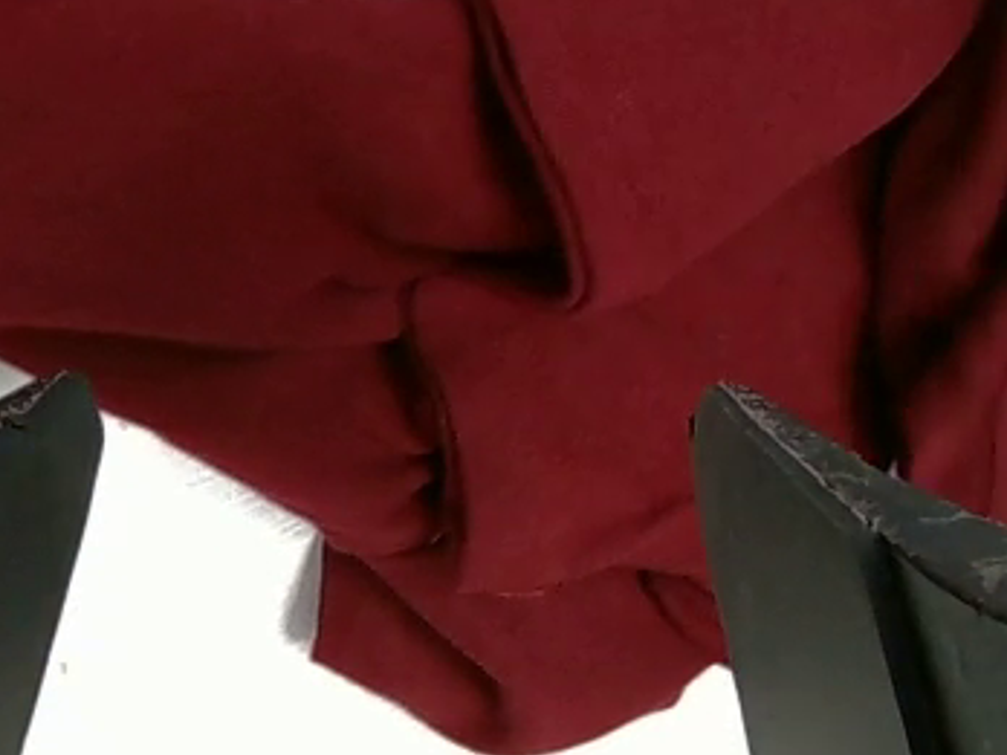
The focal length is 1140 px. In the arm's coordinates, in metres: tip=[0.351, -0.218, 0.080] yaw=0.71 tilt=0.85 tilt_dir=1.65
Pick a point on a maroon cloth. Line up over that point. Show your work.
Maroon cloth: at (403, 183)
Going straight down, the gripper lands at: (270, 342)
Error right in the image ≈ 0.017 m
Error up in the image ≈ 0.026 m
Image right, in the arm's axes = (cos(yaw), sin(yaw)) = (cos(0.71), sin(0.71)) = (0.758, 0.652)
Image up, in the arm's axes = (-sin(yaw), cos(yaw)) = (-0.652, 0.758)
Move = error right × image right + error up × image up = 0.017 × (0.758, 0.652) + 0.026 × (-0.652, 0.758) = (-0.004, 0.031) m
New position = tip + move = (0.351, -0.218) + (-0.004, 0.031) = (0.347, -0.187) m
Length of the move = √((-0.004)² + 0.031²) = 0.031 m
Lined up already (within 0.02 m)? 0.031 ≥ 0.02, so no
